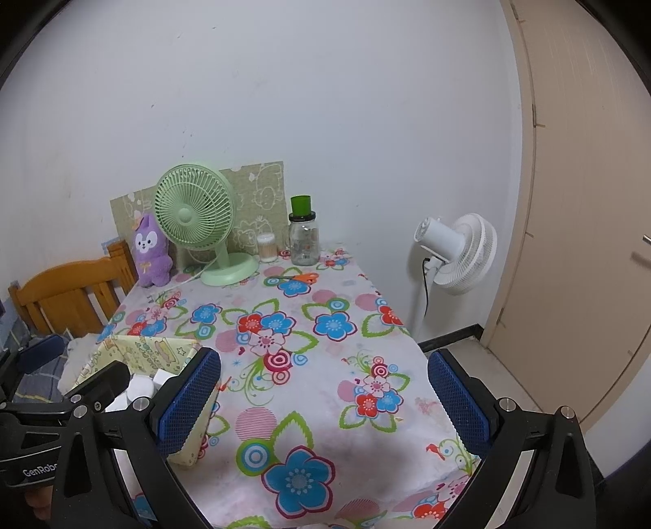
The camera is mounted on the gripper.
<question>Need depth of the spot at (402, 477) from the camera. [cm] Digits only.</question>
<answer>21.2</answer>
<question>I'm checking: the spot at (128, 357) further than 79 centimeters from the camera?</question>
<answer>No</answer>
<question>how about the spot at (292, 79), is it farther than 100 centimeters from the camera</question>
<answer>No</answer>
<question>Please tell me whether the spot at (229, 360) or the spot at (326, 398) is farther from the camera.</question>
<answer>spot at (229, 360)</answer>
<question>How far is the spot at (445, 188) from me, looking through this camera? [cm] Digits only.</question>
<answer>82.0</answer>
